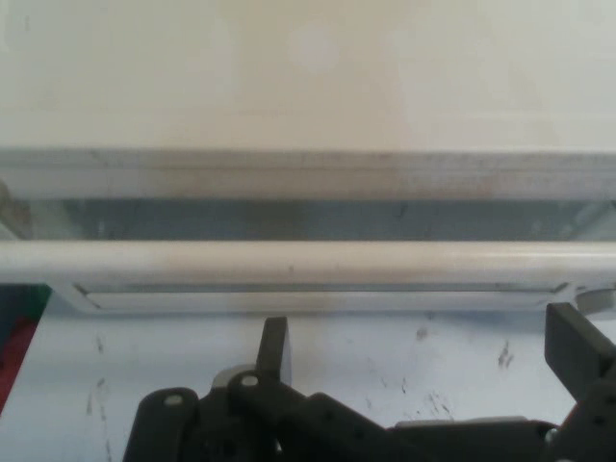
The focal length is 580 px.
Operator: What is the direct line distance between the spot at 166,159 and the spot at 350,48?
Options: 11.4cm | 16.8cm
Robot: 11.4cm
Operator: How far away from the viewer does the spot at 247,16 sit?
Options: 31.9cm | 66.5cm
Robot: 31.9cm
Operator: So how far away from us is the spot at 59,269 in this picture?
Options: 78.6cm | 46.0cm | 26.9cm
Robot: 26.9cm
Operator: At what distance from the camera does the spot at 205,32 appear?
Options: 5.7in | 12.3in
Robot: 12.3in
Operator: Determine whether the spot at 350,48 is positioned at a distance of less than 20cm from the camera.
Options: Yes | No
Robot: No
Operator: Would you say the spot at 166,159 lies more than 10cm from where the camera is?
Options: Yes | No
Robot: Yes
